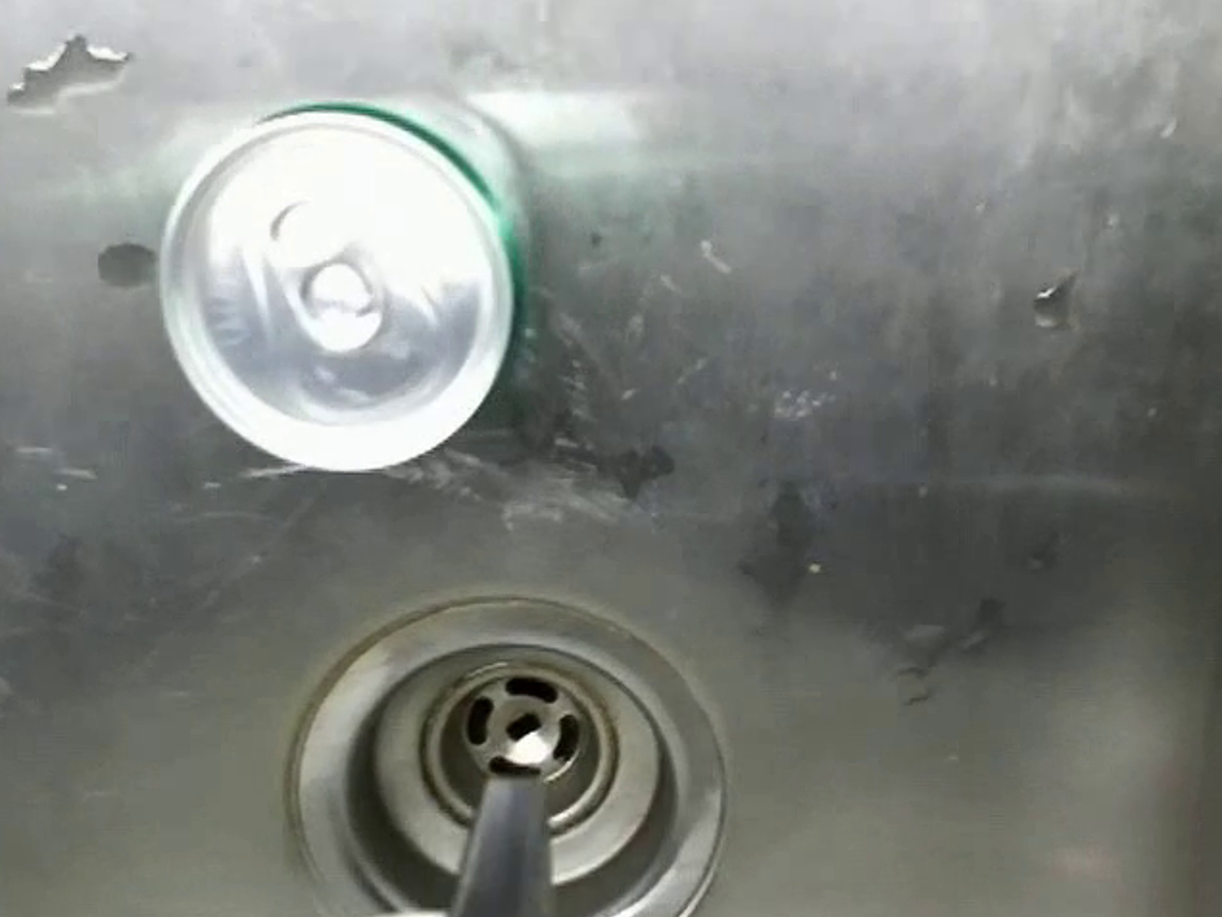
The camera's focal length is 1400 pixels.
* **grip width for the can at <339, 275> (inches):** 2
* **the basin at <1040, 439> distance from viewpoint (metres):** 0.34
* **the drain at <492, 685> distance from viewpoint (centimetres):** 38
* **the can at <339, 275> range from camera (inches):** 9
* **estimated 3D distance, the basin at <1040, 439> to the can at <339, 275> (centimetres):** 19
